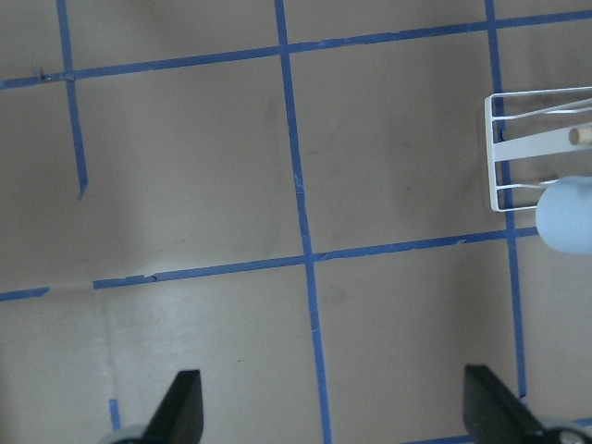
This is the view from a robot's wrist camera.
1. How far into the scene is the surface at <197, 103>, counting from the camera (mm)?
488
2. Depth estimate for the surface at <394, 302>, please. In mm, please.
504
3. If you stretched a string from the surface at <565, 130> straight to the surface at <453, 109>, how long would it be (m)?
0.151
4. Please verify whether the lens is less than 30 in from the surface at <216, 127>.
Yep
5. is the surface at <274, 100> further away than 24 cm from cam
Yep
